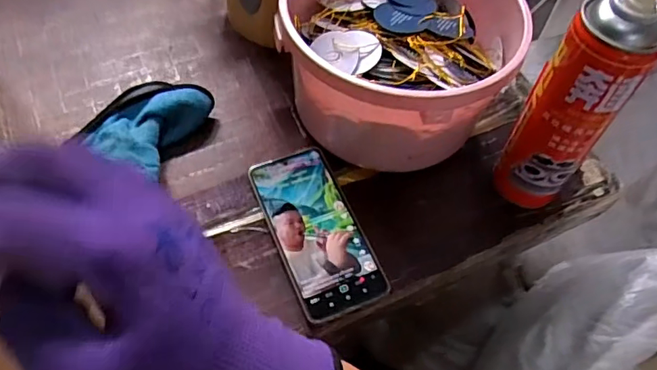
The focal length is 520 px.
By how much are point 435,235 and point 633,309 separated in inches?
9.36

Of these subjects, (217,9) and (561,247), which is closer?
(217,9)

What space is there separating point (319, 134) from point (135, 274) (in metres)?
0.38

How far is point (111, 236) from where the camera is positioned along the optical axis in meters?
0.17

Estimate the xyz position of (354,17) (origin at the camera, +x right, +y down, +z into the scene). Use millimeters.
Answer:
(27, -171, 527)

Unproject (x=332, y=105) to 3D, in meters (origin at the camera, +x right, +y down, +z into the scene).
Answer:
(0.004, -0.072, 0.467)

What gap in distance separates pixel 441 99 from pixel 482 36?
0.585 ft

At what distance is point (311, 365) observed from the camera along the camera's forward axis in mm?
218

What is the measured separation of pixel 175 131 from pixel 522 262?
1.727 feet

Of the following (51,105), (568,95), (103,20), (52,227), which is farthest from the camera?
(103,20)

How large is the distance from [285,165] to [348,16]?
16.4 cm

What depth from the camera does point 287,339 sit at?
0.725 feet

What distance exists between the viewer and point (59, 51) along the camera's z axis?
1.953 ft

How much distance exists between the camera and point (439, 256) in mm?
486

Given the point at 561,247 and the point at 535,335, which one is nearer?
the point at 535,335

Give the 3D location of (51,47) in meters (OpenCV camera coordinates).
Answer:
(-0.317, -0.158, 0.598)

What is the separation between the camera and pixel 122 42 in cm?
60.3

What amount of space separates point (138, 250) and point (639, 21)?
35.7 cm

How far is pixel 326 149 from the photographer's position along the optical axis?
537mm

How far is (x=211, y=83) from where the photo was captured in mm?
581

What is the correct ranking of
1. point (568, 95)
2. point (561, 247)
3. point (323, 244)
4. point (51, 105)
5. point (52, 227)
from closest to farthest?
point (52, 227) < point (568, 95) < point (323, 244) < point (51, 105) < point (561, 247)

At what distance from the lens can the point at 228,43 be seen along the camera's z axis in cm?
61.7

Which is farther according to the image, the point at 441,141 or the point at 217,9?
the point at 217,9
